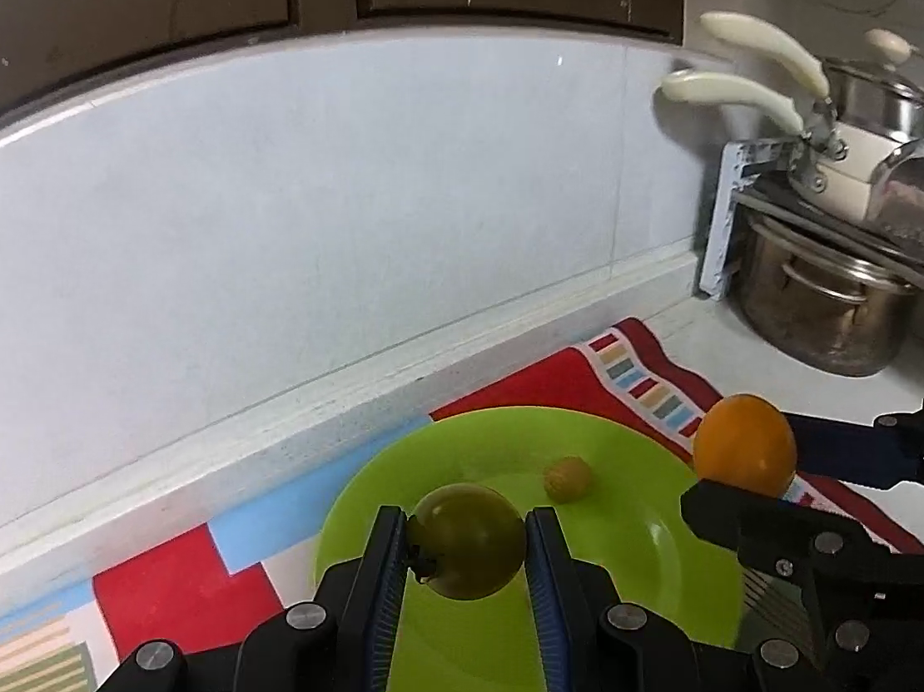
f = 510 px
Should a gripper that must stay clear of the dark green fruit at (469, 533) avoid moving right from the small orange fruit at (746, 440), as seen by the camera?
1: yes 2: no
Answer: 2
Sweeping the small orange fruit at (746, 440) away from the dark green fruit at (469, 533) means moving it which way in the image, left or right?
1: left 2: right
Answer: 2
